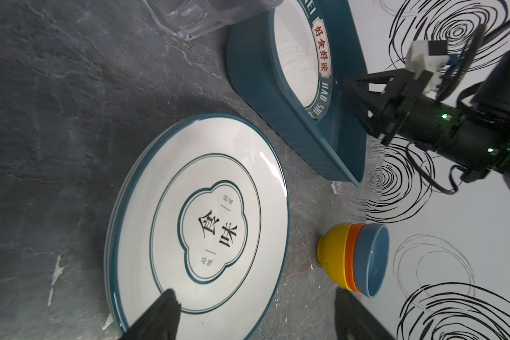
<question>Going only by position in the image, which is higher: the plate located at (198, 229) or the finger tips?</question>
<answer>the plate located at (198, 229)</answer>
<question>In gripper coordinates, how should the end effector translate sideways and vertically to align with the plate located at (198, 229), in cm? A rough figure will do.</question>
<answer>left by 5 centimetres, then down by 4 centimetres</answer>
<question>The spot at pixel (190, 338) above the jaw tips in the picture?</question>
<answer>no</answer>
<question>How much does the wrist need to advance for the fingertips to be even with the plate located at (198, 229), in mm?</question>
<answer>90 millimetres</answer>
